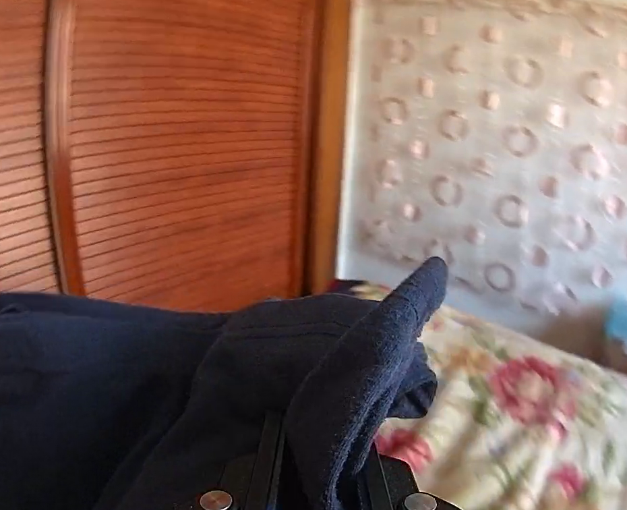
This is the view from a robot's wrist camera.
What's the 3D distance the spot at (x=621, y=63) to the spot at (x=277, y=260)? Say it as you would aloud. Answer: one hundred fifty-five centimetres
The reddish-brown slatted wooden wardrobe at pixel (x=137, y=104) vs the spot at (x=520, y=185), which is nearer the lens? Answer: the reddish-brown slatted wooden wardrobe at pixel (x=137, y=104)
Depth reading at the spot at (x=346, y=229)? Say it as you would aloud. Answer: two hundred twenty-six centimetres
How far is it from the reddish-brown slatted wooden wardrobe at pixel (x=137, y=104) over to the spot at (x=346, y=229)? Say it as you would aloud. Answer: one hundred sixty-one centimetres
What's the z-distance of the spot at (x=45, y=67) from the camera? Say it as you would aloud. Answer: sixty centimetres
